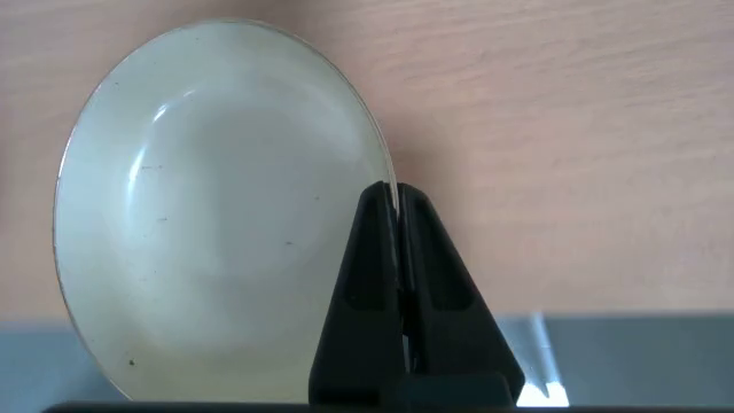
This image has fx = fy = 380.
> Straight-line distance, pixel (515,115) to pixel (332,184)? (Unit: cm) Number only.
9.4
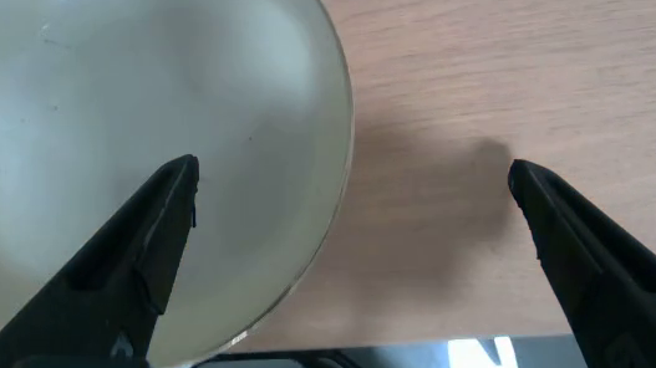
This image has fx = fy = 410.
> Straight-line distance, pixel (542,76) to pixel (451,77)? (Unit: cm) Number only.
3.0
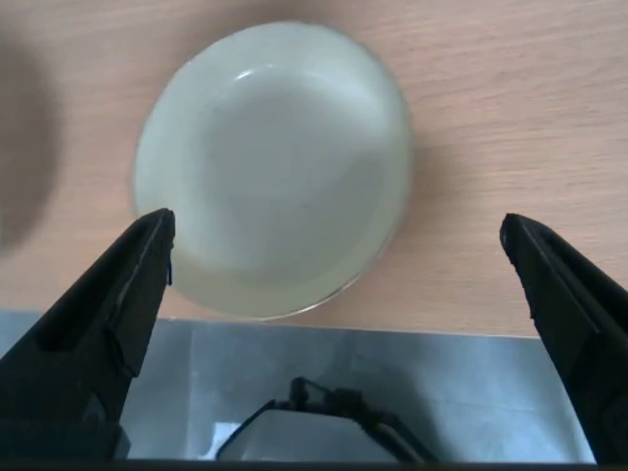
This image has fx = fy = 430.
> Straight-line distance, pixel (423,394) to pixel (569,445)? (Unit: cm) Number only.
27.5
